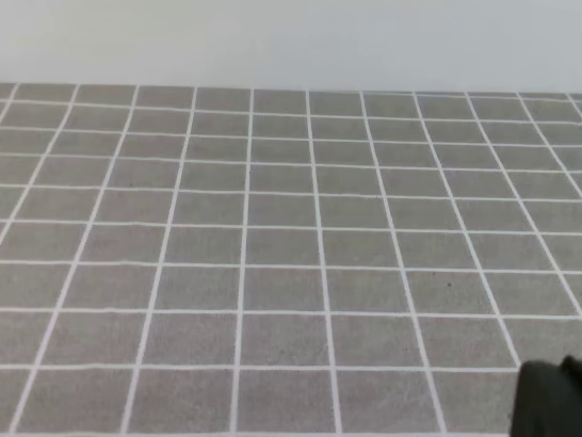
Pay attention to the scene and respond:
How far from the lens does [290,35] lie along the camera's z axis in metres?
0.506

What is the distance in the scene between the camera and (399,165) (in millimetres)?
478

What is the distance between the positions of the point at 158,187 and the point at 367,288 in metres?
0.162

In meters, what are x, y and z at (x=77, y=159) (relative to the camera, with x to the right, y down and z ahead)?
(-0.150, -0.042, 0.462)

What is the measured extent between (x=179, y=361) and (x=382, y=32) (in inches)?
11.97

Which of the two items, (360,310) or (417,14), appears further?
(417,14)

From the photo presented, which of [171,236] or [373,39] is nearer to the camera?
[171,236]

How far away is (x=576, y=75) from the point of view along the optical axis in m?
0.534

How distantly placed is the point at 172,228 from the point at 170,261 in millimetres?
29

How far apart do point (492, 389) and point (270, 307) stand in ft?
0.406

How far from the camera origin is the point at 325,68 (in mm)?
523

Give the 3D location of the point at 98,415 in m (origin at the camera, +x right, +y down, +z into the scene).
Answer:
(-0.093, 0.095, 0.313)

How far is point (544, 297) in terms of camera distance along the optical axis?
383 millimetres

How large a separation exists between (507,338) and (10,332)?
26.8 cm

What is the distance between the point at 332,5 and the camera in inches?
19.38

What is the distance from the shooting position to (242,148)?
48.2cm

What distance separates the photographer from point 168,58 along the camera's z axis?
0.514m

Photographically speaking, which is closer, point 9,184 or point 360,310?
point 360,310

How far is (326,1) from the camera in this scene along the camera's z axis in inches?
19.31

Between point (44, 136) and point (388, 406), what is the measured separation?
321mm

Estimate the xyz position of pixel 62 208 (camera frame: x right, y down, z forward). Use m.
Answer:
(-0.148, -0.006, 0.423)
